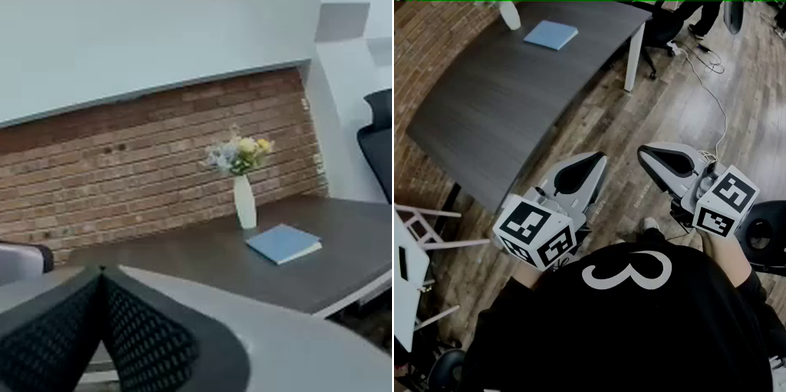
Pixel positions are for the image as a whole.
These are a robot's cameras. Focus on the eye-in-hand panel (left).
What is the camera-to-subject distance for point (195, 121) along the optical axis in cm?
125.4

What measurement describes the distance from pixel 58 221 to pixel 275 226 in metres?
0.955

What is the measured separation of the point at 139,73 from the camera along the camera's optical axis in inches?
40.59

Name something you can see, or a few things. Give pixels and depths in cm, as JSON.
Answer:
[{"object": "flower vase", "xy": [243, 203], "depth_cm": 105.7}]

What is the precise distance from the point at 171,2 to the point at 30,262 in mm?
1343

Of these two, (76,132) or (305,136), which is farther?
(305,136)

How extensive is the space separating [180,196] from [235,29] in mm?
871

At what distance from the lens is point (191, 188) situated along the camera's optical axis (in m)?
1.274

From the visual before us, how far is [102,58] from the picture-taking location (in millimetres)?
978

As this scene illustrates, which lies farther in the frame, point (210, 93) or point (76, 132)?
point (210, 93)

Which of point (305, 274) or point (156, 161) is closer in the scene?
point (305, 274)

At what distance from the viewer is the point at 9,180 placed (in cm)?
102.3

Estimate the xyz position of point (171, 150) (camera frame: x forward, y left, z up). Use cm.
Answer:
(123.2, 11.2, 22.1)

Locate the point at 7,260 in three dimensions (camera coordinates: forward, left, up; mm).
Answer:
(111, 96, -39)

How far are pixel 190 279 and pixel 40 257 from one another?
64.8cm

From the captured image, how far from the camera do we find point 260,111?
4.421ft

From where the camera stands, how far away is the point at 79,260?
97.2 cm

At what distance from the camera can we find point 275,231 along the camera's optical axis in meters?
0.921
